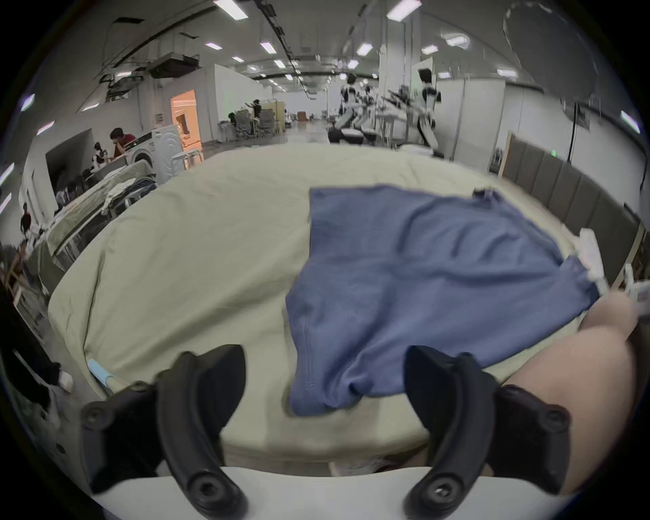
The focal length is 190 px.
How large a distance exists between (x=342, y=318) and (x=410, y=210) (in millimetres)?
229

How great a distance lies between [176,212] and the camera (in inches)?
12.67

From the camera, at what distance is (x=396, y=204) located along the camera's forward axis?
308mm

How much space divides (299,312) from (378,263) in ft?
0.34

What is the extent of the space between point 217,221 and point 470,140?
12.436ft

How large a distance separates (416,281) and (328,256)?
10.1 cm

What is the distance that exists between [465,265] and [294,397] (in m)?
0.23

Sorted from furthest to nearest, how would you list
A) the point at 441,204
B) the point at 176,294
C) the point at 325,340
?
the point at 441,204, the point at 176,294, the point at 325,340

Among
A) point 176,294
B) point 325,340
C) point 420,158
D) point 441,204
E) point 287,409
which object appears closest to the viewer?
point 287,409

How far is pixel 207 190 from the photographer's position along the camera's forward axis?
16.04 inches

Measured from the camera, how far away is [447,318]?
0.16 metres

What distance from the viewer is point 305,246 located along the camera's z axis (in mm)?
233

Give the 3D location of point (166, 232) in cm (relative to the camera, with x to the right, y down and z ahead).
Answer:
(-28.0, -4.9, 26.1)

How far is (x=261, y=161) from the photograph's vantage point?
61.5 cm

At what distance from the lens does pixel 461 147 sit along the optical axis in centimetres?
246.1

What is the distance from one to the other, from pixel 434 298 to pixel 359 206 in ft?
0.62

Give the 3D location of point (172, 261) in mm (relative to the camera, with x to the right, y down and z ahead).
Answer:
(-206, 1, 205)

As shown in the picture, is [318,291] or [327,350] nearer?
[327,350]

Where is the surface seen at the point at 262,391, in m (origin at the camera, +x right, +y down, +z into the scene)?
(-0.045, 0.094, 0.112)

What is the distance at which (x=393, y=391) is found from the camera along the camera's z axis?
11.3 centimetres

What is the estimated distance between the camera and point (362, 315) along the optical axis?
0.15m

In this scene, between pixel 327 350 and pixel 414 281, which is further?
pixel 414 281

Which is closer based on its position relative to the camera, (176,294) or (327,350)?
(327,350)
